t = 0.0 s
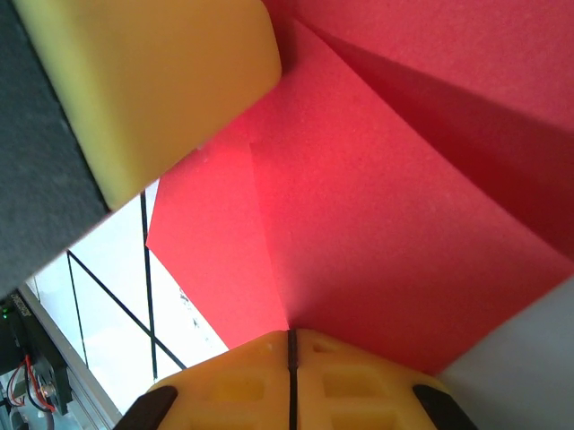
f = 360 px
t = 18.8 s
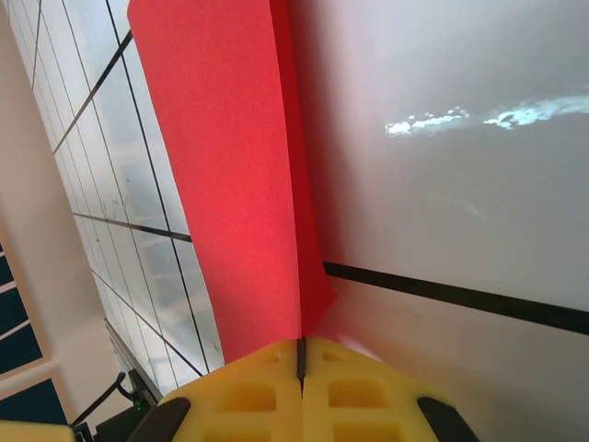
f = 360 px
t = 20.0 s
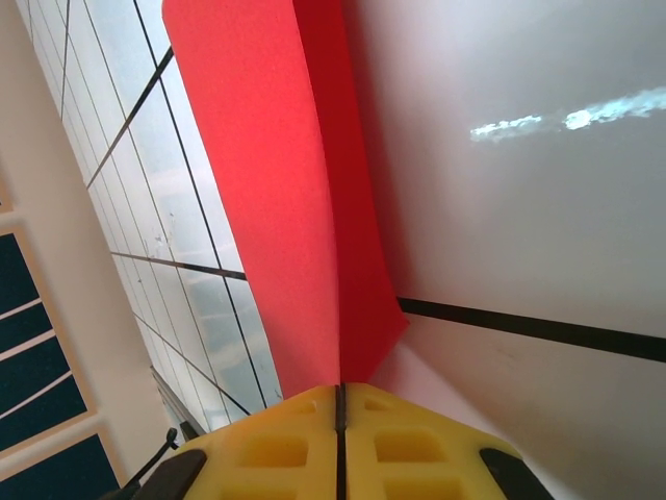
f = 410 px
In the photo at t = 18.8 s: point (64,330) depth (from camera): 66 cm
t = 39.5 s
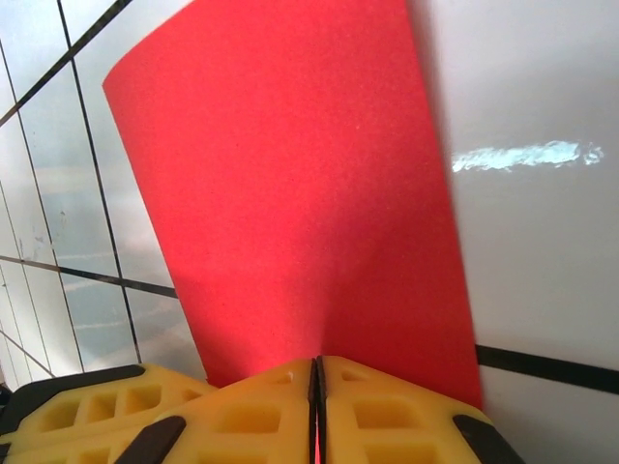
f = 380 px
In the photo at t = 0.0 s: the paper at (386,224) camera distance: 7 cm
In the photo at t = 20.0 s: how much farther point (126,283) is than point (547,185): 54 cm
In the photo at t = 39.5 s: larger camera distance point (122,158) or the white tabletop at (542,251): Point (122,158)
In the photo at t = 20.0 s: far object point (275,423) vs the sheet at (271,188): The sheet at (271,188)
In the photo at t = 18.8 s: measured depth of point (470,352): 7 cm
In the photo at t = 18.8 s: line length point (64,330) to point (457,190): 77 cm
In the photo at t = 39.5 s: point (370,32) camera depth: 7 cm
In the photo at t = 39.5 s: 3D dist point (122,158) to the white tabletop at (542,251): 14 cm
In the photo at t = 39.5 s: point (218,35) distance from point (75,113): 11 cm
